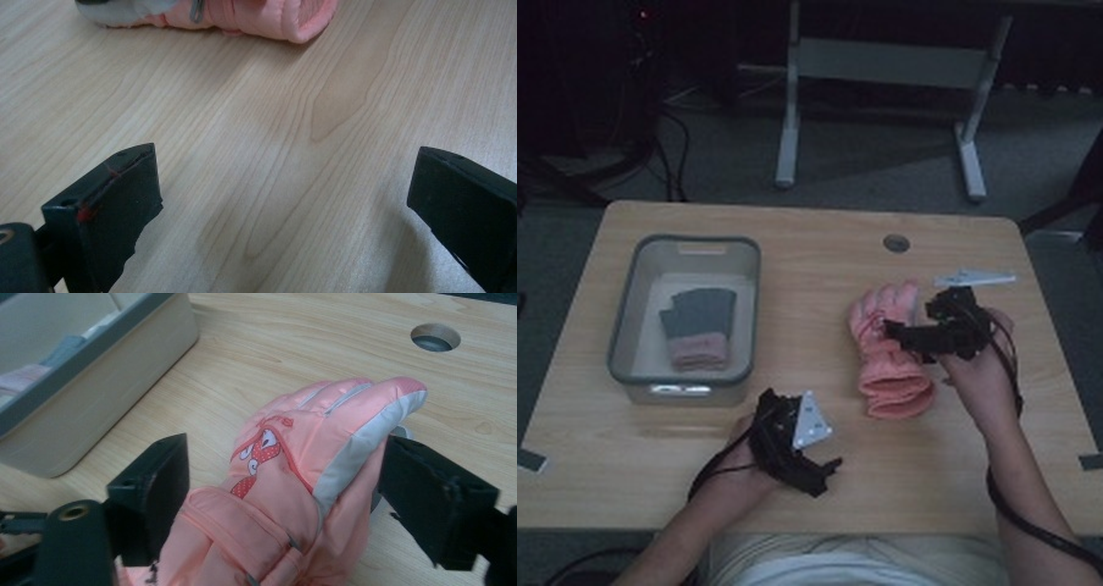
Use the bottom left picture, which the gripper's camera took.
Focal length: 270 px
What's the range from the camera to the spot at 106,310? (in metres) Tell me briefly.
The camera is 0.40 meters from the spot at 106,310.

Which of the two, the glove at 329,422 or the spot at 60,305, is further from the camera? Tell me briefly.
Farther: the spot at 60,305

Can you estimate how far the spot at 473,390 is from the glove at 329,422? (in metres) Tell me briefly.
My estimate is 0.20 meters.

